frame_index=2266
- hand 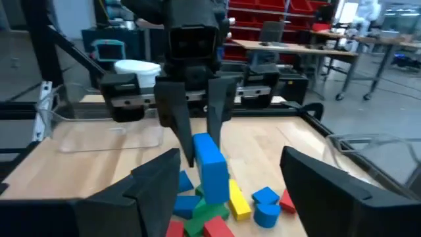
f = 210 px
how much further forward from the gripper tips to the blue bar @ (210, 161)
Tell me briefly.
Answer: 1.1 centimeters from the fingertips.
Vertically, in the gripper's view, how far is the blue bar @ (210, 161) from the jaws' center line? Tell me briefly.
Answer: Just 1.0 centimeters down.
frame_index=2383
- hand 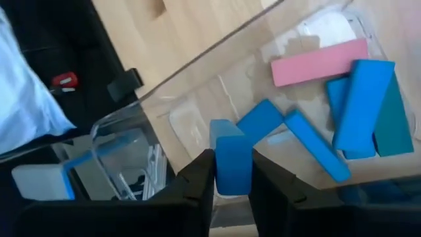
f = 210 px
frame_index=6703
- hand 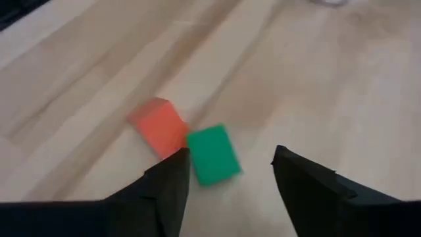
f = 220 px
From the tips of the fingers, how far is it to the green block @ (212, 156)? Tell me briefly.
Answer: I estimate 3.9 centimeters.
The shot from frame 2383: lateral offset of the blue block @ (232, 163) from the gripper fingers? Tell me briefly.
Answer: Approximately 0.3 centimeters left.
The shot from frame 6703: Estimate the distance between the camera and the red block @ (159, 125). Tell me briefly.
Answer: The camera is 15.3 centimeters from the red block @ (159, 125).
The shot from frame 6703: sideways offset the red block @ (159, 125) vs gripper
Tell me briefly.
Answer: About 4.8 centimeters left.
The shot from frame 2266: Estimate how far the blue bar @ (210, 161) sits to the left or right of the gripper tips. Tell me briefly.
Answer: I'd say 1.2 centimeters left.
